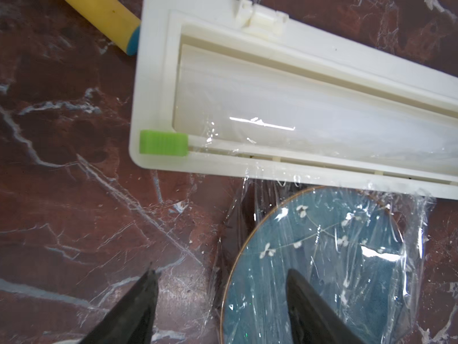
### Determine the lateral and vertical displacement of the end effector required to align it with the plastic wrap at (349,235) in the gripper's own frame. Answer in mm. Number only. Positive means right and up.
(+141, -67)

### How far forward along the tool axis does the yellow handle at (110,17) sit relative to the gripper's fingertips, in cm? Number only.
10.5

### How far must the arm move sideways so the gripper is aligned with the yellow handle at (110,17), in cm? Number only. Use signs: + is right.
-7.8

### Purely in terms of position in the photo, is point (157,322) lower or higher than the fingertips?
lower

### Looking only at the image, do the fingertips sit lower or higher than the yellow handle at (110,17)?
lower

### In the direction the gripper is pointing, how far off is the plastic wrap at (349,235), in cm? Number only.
9.6

